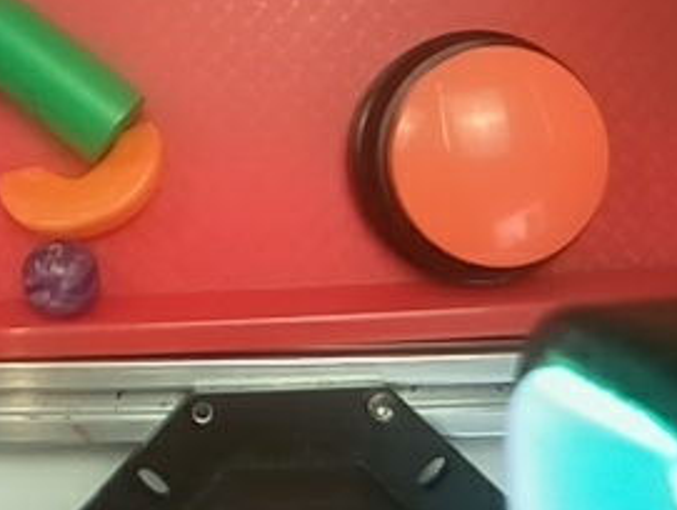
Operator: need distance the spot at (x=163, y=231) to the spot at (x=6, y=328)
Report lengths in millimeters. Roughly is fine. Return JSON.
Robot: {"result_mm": 63}
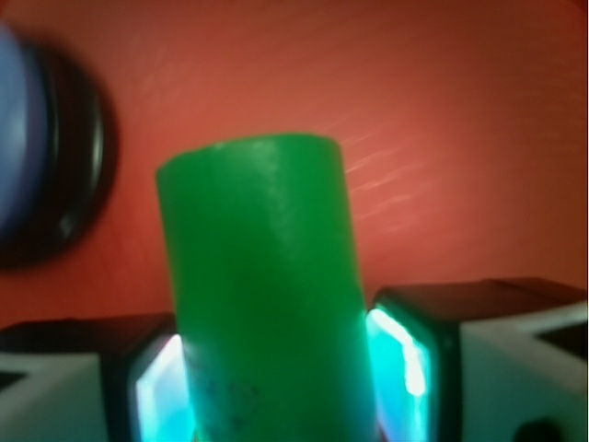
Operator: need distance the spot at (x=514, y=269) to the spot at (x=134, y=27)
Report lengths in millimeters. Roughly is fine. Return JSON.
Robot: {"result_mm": 172}
